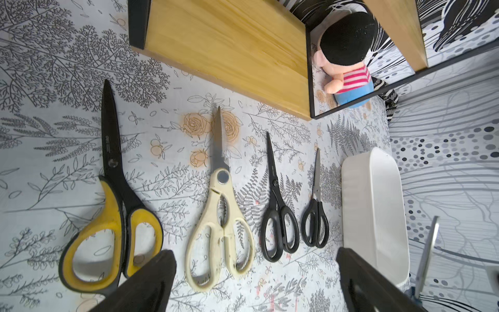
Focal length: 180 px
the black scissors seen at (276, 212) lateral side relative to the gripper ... right
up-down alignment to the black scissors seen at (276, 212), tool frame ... 9.2 centimeters down
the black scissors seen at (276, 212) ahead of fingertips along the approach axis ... 12.8 centimeters
